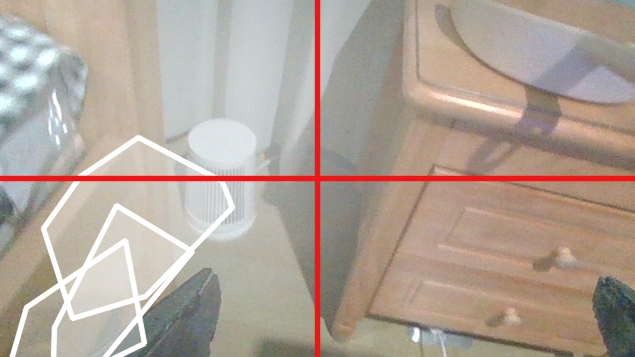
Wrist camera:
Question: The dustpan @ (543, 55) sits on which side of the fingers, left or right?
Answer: Right.

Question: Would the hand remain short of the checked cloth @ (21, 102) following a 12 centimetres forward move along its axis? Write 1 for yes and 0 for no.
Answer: 1

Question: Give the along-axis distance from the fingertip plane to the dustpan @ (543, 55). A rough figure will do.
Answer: Approximately 34 centimetres.

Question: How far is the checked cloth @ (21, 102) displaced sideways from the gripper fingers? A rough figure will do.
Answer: 23 centimetres to the left.

